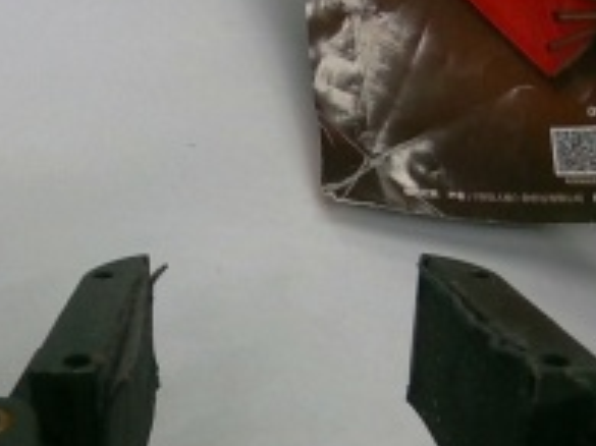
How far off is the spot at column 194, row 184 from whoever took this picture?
~19 centimetres
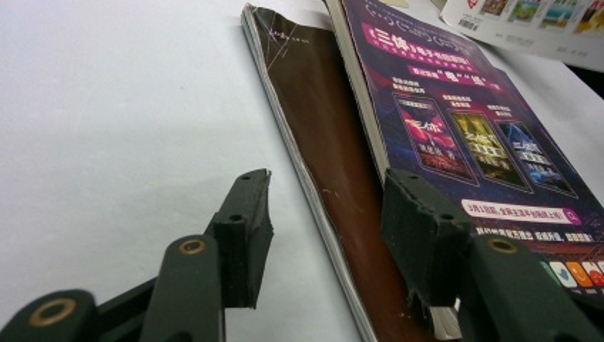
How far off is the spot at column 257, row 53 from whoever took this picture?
~19 centimetres
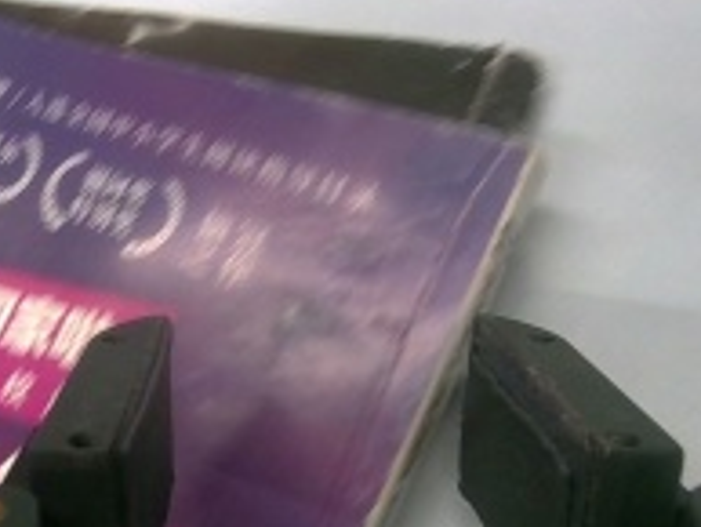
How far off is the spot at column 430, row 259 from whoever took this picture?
~10 centimetres
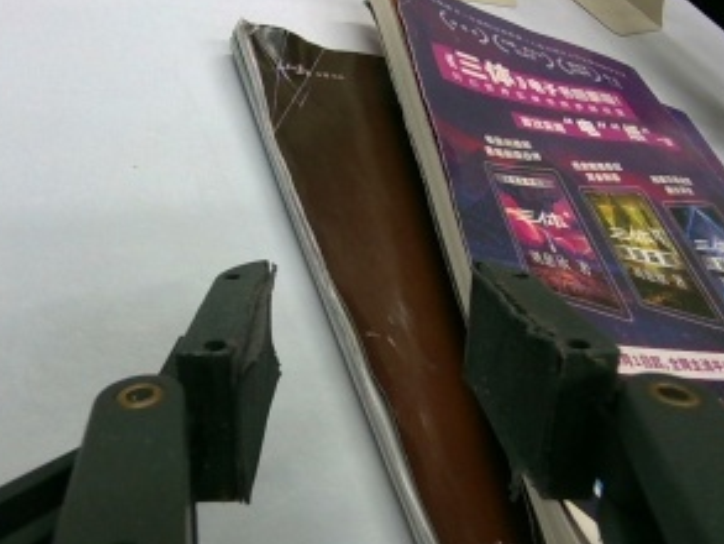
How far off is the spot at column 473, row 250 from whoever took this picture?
~17 centimetres
